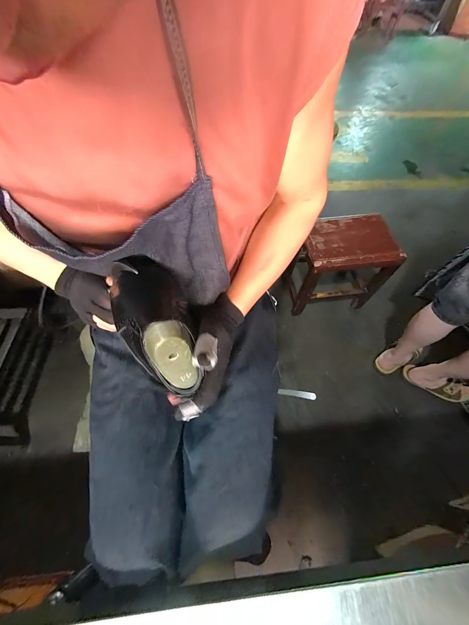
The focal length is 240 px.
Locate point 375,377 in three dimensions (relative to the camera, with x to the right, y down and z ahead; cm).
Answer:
(66.1, 30.7, 113.2)

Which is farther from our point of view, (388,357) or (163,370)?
(388,357)

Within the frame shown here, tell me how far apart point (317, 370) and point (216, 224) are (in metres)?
1.07

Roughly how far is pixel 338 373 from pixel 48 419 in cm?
132.3

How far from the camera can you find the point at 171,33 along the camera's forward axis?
0.458 feet

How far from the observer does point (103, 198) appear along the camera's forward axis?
20.9 cm

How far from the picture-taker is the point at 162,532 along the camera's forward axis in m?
0.30

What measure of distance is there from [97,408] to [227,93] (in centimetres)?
41.6

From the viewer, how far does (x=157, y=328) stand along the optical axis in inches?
8.94

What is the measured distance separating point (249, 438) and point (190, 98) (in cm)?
38.3

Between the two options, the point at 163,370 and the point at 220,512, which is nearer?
the point at 163,370

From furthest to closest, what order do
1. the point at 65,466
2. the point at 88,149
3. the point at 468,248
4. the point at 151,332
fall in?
the point at 65,466 → the point at 468,248 → the point at 151,332 → the point at 88,149

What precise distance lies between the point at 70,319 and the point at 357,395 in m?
1.44

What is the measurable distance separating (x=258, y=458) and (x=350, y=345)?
1023 mm

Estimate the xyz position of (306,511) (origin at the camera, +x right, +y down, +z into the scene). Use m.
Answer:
(0.250, 0.691, 0.839)

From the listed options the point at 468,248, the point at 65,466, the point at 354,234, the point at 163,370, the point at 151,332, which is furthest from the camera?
the point at 65,466

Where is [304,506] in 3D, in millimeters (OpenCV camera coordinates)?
(247, 683, 848)

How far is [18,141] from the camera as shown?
0.570 ft

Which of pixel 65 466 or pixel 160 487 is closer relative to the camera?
pixel 160 487

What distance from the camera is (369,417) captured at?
3.438ft

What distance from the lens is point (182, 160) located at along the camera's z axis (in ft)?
0.62

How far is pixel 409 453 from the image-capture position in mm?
977

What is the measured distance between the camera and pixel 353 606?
0.26m
